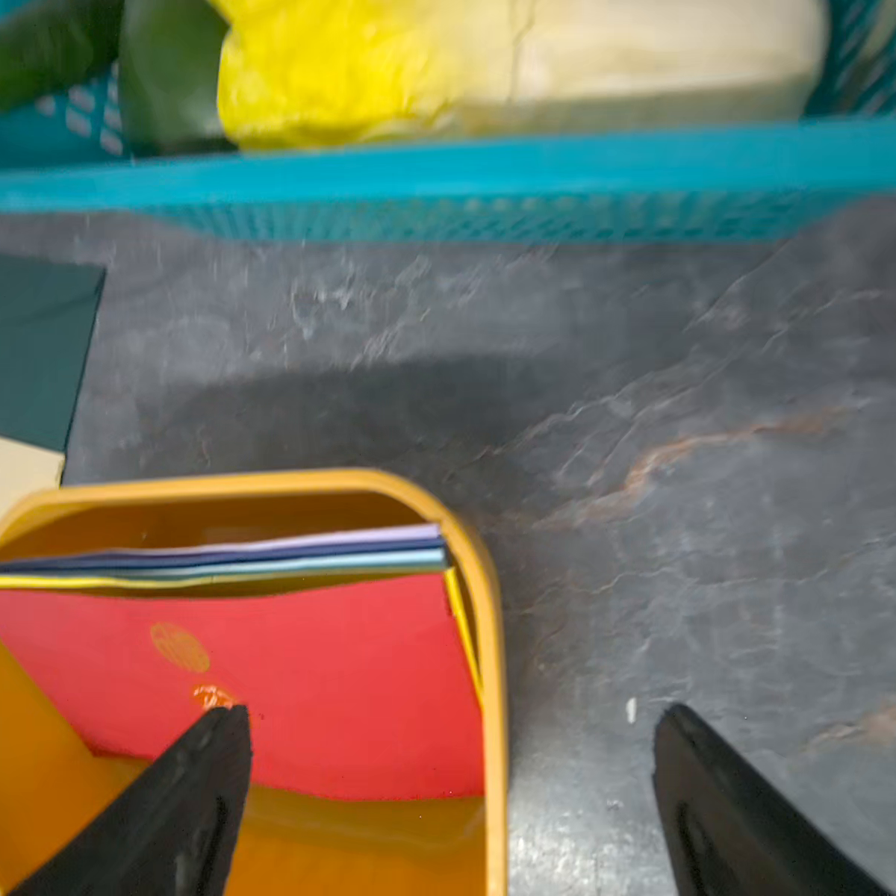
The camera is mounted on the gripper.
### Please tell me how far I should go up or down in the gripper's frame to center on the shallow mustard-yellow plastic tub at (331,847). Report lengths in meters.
down: 0.164 m

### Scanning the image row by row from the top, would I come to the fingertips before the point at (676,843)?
yes

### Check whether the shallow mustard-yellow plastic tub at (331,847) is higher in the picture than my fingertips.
no

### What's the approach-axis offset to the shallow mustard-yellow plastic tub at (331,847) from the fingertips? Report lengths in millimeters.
64 mm

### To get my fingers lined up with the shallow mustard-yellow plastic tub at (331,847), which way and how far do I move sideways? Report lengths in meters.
left: 0.055 m

